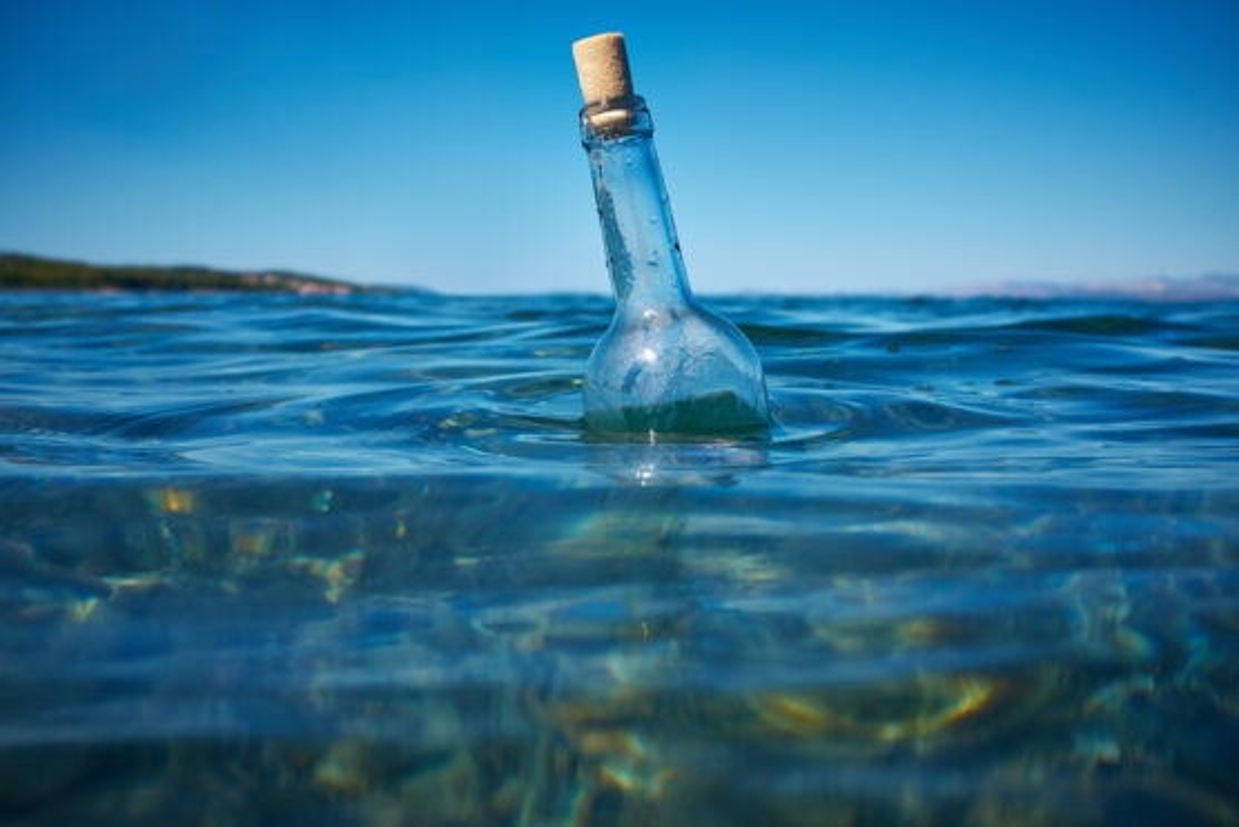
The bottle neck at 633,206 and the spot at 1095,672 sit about 9.4 in from each other.
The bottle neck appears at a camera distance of 14.7 in.
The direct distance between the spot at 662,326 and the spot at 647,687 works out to 7.6 in.
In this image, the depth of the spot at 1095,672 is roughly 8.2 in.
